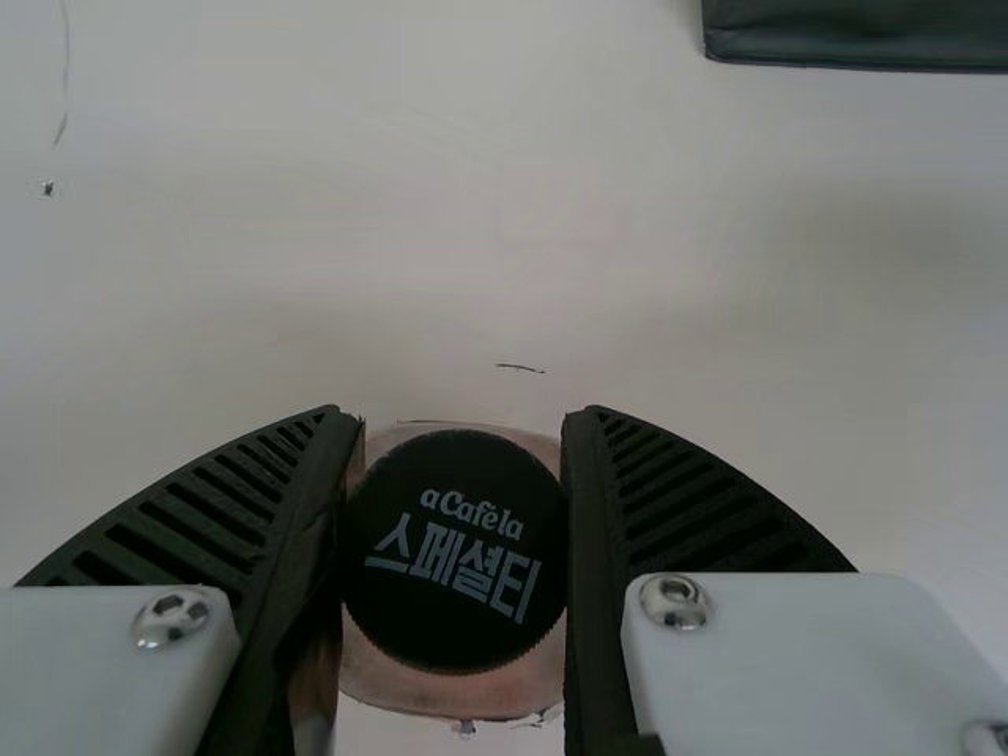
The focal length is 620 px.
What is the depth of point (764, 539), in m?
0.09
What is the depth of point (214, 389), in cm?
27.7
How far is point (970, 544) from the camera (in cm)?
27.2
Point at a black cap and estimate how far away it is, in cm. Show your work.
Position in the image: (452, 528)
Endpoints: (452, 430), (452, 671)
Span in the image = 671 - 430 = 241 px
Physical span ~ 3.9 cm
Distance = focal length * physical span / span in the image = 620 * 3.9 / 241 = 10.0 cm
